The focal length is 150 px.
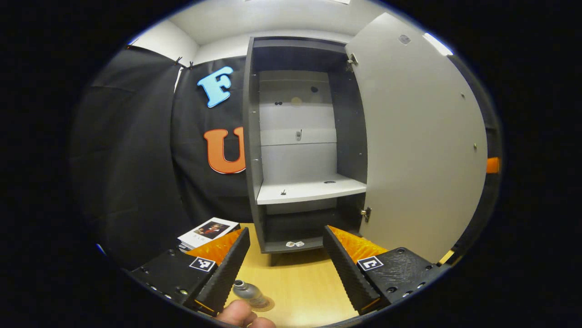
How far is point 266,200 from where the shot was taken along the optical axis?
361 mm

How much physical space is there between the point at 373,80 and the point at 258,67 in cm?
52.2

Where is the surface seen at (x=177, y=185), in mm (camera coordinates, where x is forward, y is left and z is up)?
(723, 705, -147)

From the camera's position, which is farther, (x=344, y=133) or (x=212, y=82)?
(x=212, y=82)

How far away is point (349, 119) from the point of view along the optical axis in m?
0.499

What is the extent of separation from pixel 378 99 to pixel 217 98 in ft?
2.930

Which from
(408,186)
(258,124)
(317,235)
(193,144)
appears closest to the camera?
(408,186)

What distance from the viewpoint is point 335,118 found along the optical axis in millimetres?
637

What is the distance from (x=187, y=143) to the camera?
74.9 centimetres

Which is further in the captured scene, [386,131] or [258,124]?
[258,124]

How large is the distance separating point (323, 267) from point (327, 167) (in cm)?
49.5

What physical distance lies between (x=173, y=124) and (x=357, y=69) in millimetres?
1083

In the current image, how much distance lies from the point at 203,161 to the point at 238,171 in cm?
23.2

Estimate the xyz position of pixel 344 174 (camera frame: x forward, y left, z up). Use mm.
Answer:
(595, -243, -46)

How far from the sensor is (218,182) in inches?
30.96

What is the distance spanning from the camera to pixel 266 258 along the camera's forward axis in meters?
0.472

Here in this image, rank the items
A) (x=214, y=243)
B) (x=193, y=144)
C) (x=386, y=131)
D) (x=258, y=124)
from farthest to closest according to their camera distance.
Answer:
(x=193, y=144) → (x=258, y=124) → (x=386, y=131) → (x=214, y=243)

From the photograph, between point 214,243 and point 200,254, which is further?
point 214,243

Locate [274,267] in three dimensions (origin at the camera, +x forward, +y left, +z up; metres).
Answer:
(0.416, 0.050, -0.437)

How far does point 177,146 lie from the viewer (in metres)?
0.733

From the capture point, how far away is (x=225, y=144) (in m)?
0.786

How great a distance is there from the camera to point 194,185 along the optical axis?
0.768 meters

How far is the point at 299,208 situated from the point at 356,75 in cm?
67.3
